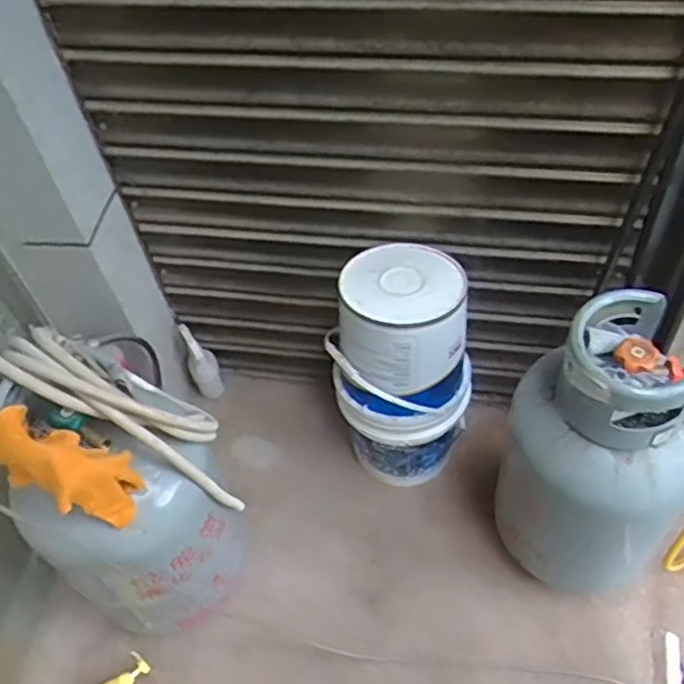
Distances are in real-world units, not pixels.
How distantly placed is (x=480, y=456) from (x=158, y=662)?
0.846 m

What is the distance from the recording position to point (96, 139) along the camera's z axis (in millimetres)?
1349

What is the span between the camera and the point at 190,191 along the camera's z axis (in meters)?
1.457

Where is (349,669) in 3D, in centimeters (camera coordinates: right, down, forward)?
(1.6, 66.2, 142.3)

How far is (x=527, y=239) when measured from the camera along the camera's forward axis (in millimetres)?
1409

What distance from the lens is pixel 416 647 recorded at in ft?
4.711

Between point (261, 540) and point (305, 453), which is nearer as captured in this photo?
point (261, 540)

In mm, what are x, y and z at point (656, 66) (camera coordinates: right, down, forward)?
(452, -394, 1055)

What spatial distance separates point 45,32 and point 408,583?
124.6cm

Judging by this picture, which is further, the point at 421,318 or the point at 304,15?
the point at 421,318

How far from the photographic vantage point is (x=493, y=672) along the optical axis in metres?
1.384

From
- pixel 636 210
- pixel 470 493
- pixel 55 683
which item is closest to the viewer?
pixel 636 210

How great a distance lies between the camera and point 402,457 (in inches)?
62.73

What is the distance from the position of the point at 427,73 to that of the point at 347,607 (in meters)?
1.069

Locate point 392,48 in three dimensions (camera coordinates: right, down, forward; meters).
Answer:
(0.073, -0.424, 1.070)

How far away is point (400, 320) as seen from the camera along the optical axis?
128.5 cm

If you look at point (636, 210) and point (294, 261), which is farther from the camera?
point (294, 261)

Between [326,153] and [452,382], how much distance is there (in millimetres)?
505

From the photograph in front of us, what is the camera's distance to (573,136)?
1.210 meters

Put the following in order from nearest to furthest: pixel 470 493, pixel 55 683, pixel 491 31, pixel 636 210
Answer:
pixel 491 31, pixel 636 210, pixel 55 683, pixel 470 493

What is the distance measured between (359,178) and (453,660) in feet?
3.150

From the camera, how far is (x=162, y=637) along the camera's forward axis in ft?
4.782

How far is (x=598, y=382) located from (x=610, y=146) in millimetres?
446
